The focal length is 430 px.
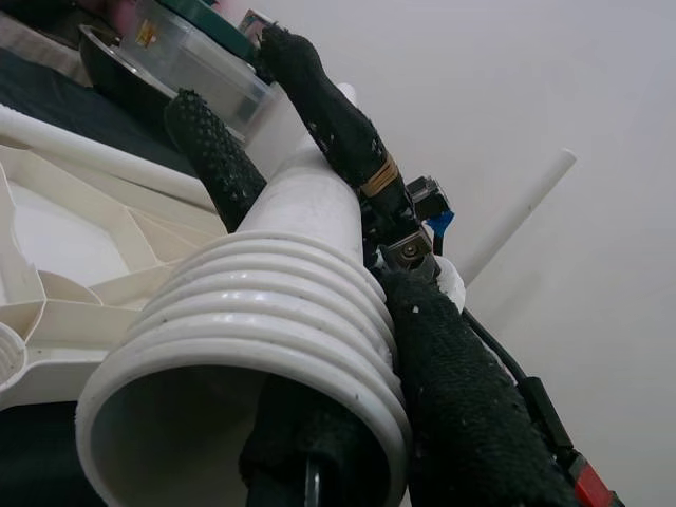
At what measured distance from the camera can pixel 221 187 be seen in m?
0.140

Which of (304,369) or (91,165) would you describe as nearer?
(304,369)

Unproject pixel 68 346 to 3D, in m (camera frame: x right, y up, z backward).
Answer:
(-0.166, -0.055, -0.258)

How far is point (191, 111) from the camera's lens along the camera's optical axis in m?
0.143

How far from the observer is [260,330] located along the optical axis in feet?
0.219

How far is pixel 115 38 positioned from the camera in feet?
2.940

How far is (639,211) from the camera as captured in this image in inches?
24.69

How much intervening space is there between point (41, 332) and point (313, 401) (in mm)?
246

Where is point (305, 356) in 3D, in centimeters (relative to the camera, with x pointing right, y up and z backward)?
(-0.5, -1.5, -6.5)

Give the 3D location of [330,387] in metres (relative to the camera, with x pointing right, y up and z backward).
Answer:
(-0.002, -0.019, -0.063)

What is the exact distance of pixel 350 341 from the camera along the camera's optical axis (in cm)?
6.7

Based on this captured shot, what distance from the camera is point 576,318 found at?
0.645 metres

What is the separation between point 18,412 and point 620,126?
786 mm

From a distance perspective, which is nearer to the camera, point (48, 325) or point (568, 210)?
point (48, 325)

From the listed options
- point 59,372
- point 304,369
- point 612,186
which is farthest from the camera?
point 612,186

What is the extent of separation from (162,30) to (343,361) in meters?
0.954

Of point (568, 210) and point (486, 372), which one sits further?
point (568, 210)

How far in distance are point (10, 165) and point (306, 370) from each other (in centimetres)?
45.9

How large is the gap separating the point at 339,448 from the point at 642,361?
0.693m

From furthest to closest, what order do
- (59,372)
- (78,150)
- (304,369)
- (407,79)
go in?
(407,79), (78,150), (59,372), (304,369)

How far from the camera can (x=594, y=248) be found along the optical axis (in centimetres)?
64.8

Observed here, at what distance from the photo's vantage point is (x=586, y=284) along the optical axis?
0.646m
